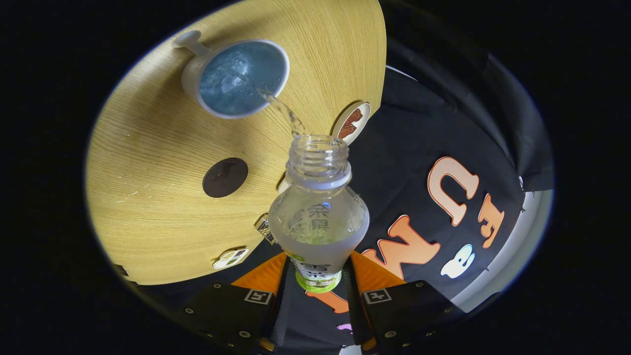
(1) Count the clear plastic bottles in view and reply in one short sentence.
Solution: There is one clear plastic bottle.
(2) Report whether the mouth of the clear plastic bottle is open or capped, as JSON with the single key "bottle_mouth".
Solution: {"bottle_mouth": "open"}
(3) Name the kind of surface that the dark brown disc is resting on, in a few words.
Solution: a light wooden surface
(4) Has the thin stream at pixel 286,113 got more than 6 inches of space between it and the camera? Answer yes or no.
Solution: Yes.
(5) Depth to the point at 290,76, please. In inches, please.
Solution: 8.2 inches.
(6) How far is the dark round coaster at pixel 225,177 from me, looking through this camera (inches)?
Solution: 10.8 inches.
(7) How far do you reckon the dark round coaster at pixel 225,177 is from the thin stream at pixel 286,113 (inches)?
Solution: 7.2 inches.
